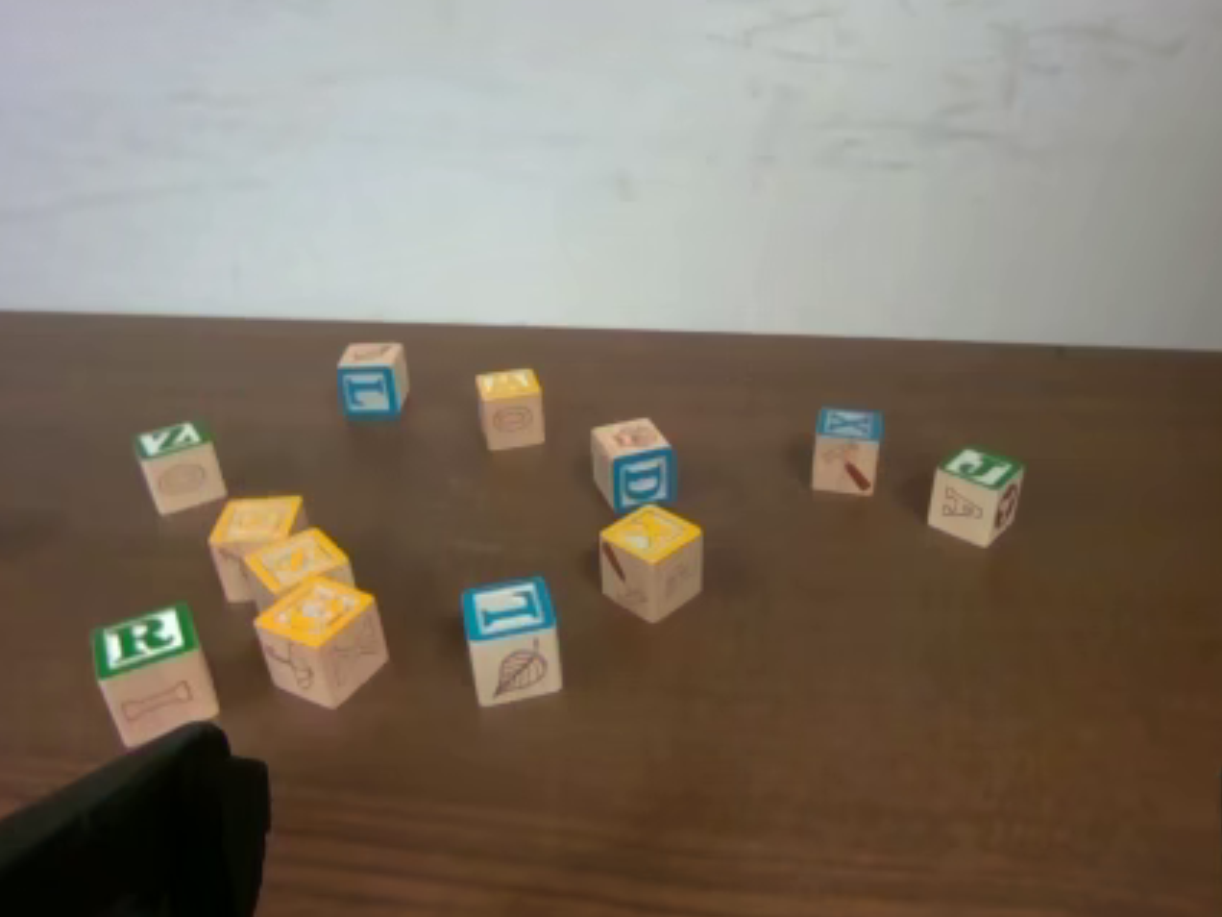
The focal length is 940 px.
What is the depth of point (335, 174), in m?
0.596
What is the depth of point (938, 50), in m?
0.536
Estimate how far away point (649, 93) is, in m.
0.559
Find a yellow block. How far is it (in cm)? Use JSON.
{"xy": [324, 604], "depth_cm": 33.6}
